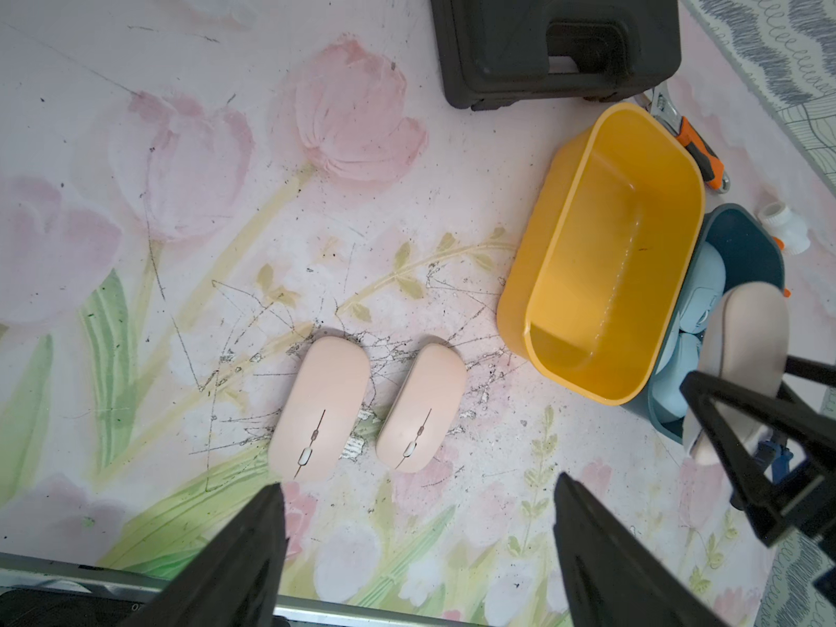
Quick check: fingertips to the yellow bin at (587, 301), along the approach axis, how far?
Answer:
Approximately 28.7 cm.
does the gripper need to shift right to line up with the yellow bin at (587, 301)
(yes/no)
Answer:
Yes.
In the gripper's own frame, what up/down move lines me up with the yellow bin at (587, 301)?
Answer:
Down by 8.4 cm.
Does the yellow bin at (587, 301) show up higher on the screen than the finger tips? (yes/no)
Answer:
Yes.
